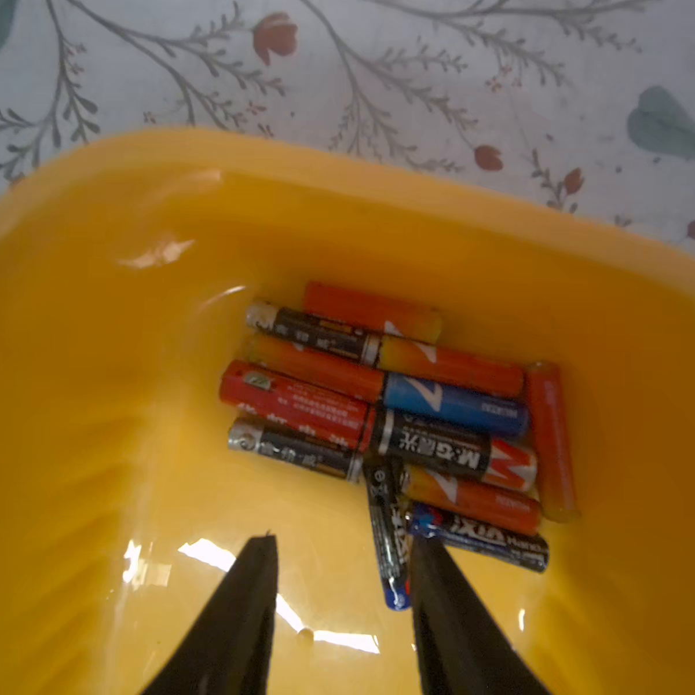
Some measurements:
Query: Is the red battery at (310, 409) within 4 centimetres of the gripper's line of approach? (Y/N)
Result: Y
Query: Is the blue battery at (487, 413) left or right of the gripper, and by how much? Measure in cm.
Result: right: 4.4 centimetres
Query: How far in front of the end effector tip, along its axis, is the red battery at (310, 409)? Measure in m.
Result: 0.034 metres
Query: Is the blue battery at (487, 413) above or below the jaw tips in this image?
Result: above
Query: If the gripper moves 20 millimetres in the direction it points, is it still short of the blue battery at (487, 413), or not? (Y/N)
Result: Y
